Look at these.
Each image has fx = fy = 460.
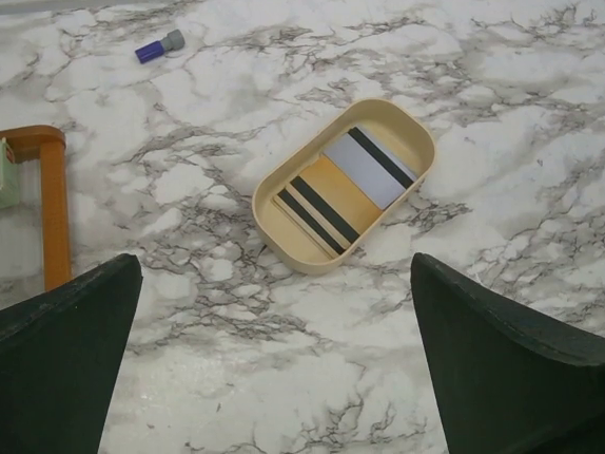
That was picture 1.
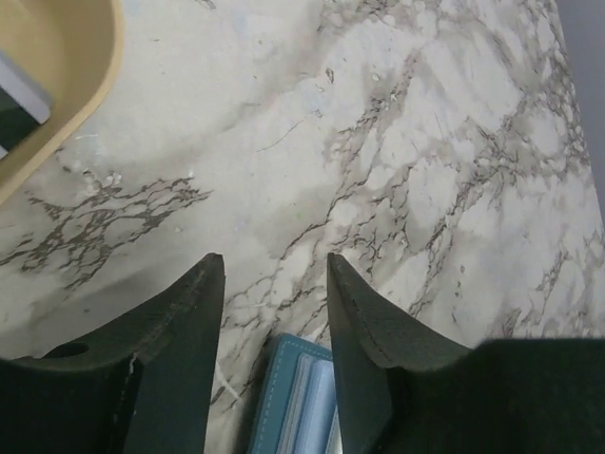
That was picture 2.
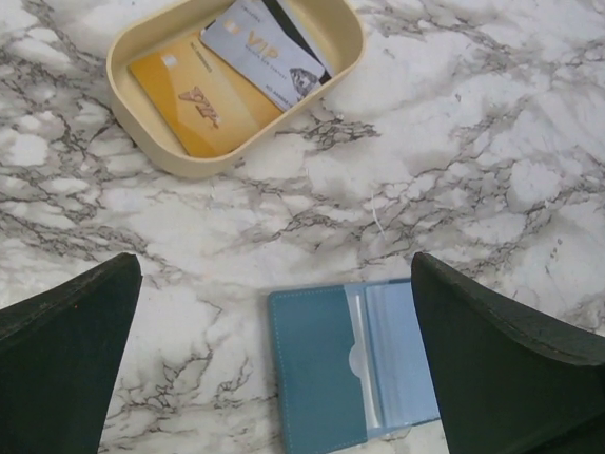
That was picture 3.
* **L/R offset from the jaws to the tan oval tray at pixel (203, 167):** left by 0.049 metres
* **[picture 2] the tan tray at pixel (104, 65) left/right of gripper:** left
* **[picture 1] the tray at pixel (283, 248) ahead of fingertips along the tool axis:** 0.145 metres
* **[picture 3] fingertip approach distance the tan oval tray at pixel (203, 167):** 0.119 metres
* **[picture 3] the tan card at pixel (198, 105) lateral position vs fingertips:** left by 0.059 metres
